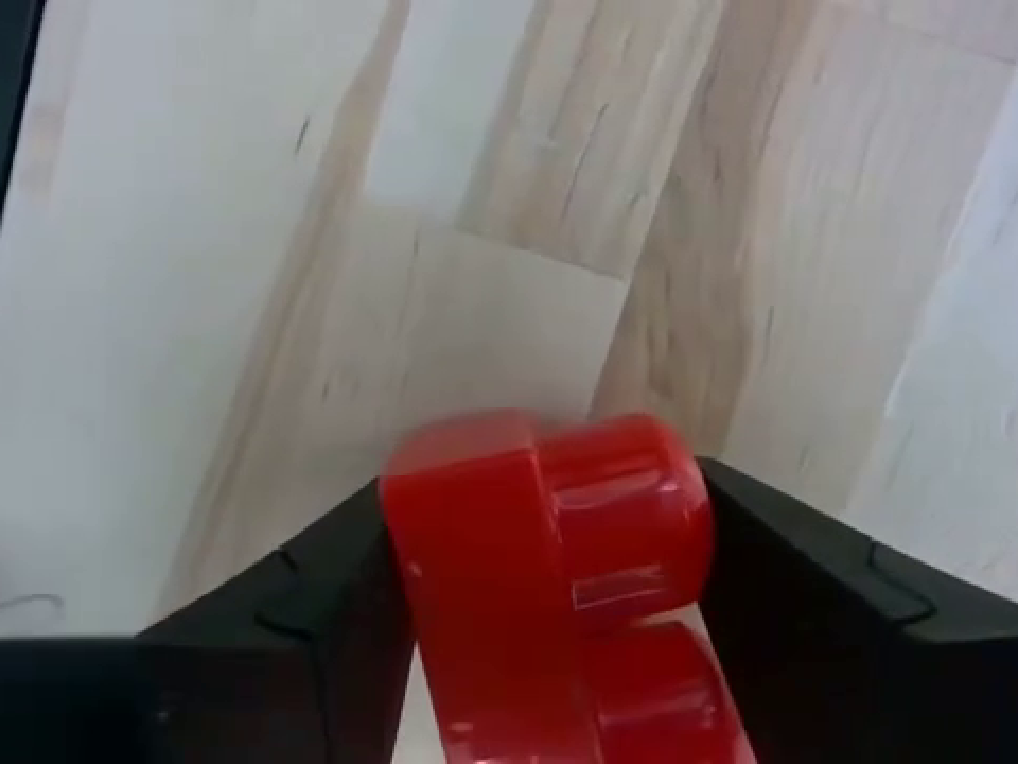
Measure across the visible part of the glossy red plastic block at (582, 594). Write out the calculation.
Actual size ≈ 3.7 cm
Edges: (412, 625), (706, 573)
Apparent size = √((706 − 412)² + (625 − 573)²) = 299 px
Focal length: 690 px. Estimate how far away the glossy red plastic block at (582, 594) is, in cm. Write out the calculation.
Distance from the camera = focal length × actual size ÷ apparent size = 690 × 3.7 ÷ 299 = 8.5 cm
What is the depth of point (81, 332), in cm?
10.7
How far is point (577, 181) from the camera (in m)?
0.102
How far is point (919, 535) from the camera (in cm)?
10.9
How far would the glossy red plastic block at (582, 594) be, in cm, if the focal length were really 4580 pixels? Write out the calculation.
Distance from the camera = focal length × actual size ÷ apparent size = 4580 × 3.7 ÷ 299 = 56.7 cm
